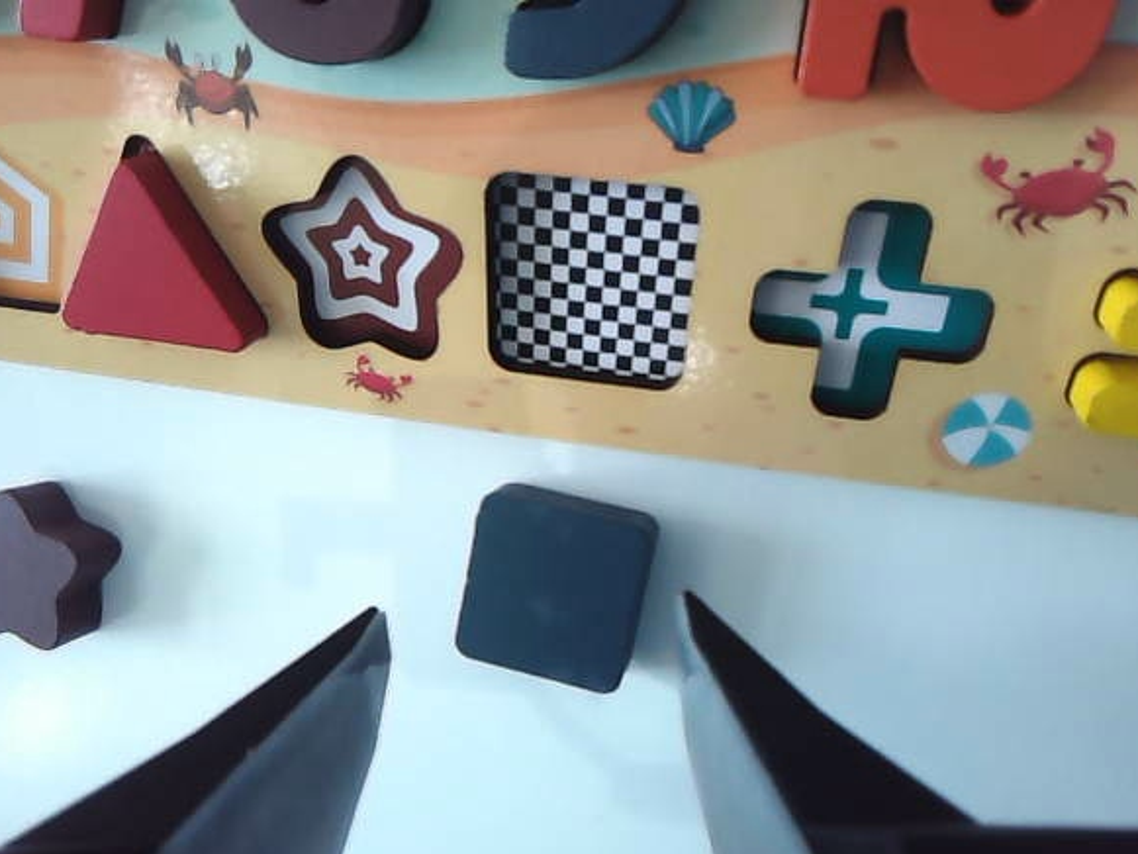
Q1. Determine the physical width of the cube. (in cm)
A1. 3.2 cm

